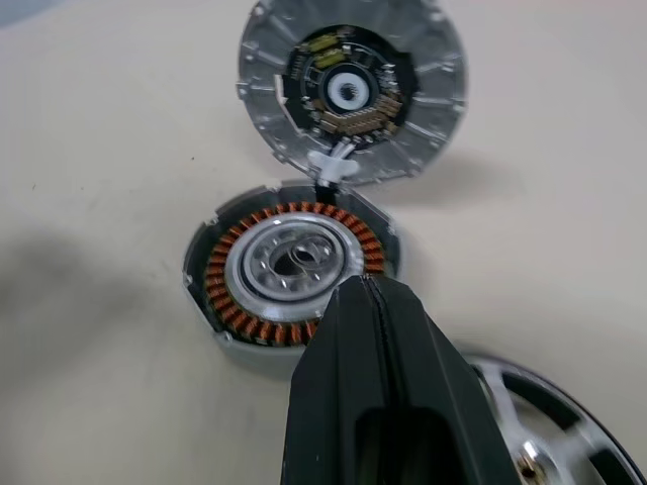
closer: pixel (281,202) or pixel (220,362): pixel (220,362)
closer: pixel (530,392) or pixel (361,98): pixel (530,392)
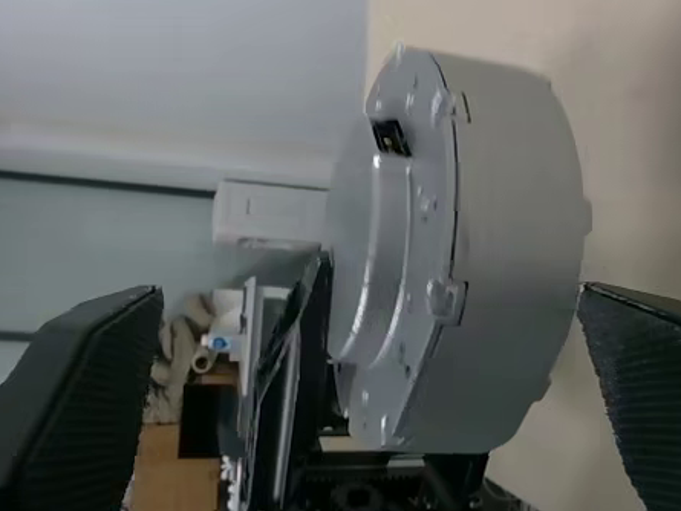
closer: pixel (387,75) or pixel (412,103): pixel (412,103)
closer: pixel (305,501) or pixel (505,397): pixel (505,397)
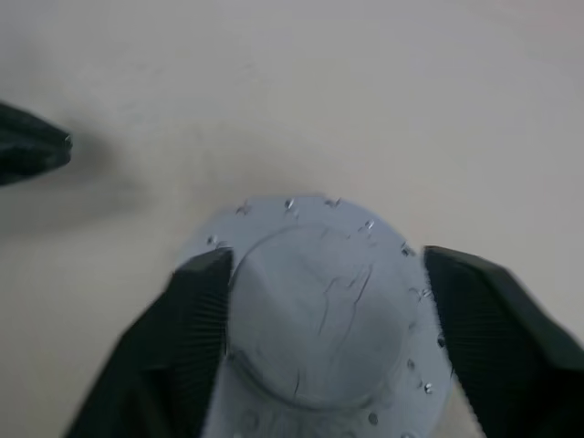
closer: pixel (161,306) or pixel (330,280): pixel (161,306)
